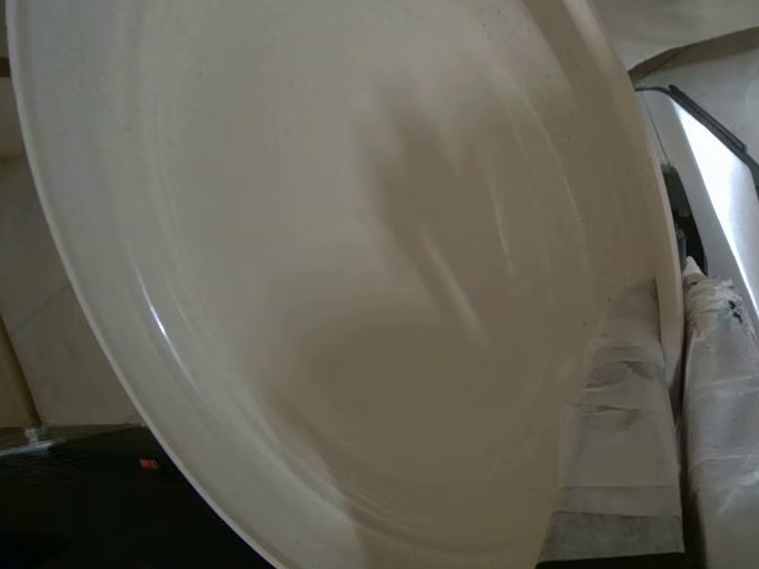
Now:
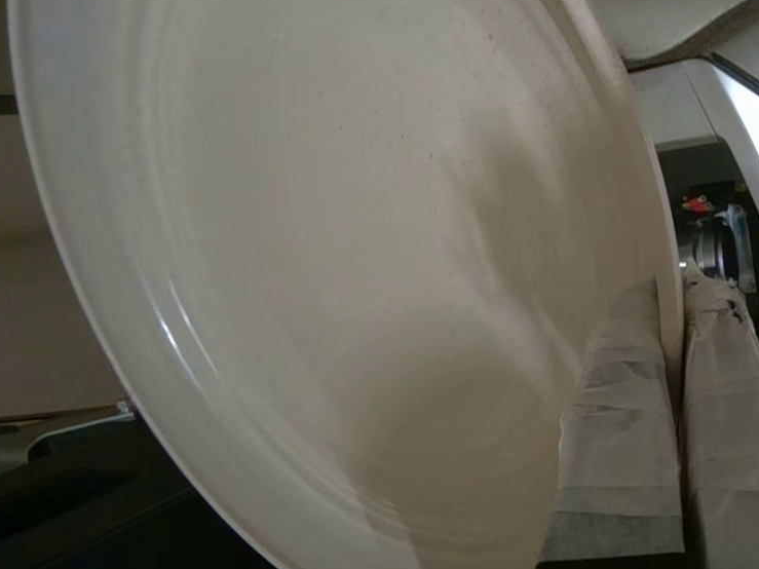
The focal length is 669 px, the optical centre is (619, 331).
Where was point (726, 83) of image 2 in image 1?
[680, 114]
